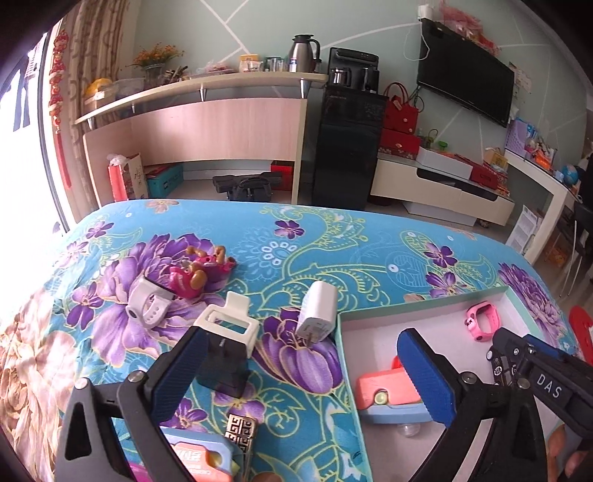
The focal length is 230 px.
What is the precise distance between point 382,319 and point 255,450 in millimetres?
171

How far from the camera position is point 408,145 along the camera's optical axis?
121.0 centimetres

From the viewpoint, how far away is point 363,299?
0.254 m

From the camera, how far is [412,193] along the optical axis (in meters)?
1.249

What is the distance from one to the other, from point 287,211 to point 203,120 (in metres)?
1.224

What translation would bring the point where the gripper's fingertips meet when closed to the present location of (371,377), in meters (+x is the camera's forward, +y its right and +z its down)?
(0.025, 0.055, 0.056)

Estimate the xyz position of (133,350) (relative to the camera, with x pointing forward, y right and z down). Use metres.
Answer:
(0.169, -0.166, 0.088)

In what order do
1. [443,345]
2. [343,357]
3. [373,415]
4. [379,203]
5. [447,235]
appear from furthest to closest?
[379,203] > [447,235] > [443,345] > [343,357] > [373,415]

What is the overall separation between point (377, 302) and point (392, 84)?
1517mm

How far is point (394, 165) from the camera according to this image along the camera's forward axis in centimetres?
114.5

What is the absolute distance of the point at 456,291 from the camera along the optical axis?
0.884 ft

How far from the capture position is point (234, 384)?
0.144 m

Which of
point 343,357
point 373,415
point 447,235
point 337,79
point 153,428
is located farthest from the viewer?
point 337,79

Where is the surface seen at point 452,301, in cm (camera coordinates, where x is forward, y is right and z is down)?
(22.6, 18.1, 4.7)

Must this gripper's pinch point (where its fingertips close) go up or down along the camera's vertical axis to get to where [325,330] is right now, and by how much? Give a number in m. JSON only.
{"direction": "down", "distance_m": 0.027}

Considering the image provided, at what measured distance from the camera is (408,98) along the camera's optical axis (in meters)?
1.100

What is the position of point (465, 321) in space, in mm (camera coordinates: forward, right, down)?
(224, 206, 75)

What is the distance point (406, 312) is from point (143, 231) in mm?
400

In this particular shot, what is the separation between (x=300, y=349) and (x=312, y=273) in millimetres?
100

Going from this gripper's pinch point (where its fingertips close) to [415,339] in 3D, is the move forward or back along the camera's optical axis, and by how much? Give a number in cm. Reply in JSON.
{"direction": "back", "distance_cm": 3.8}

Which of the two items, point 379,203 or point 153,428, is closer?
point 153,428

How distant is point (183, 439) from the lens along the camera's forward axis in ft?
0.331

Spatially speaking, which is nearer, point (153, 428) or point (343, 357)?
point (153, 428)

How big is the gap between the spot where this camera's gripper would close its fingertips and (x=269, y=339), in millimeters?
91

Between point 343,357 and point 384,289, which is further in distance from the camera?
point 384,289

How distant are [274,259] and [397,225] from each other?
0.228 metres

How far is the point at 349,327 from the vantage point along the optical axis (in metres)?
0.214
